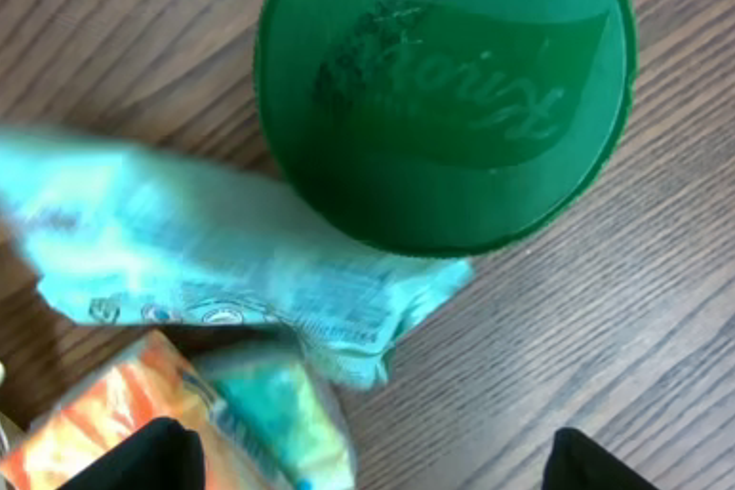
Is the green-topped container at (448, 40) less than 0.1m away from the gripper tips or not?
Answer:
Yes.
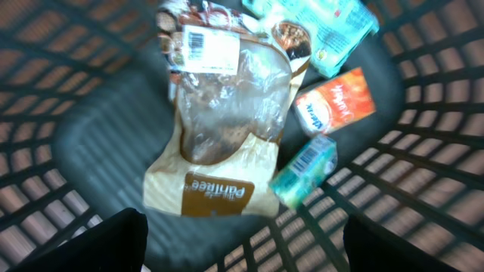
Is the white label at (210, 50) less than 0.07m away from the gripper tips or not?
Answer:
No.
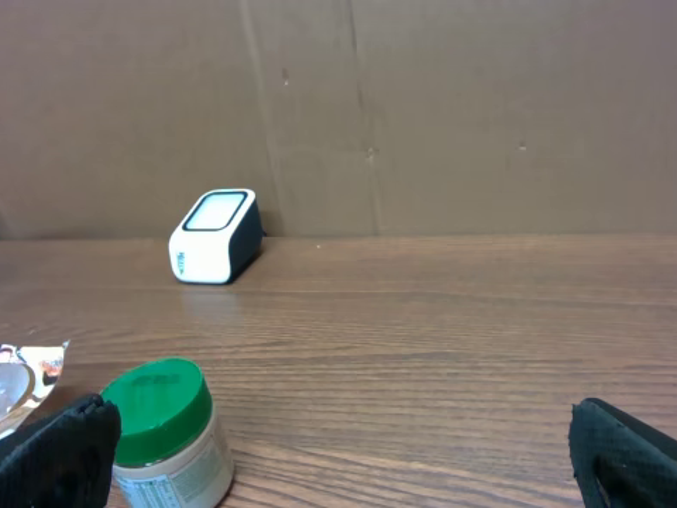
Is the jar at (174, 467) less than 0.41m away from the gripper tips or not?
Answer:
Yes.
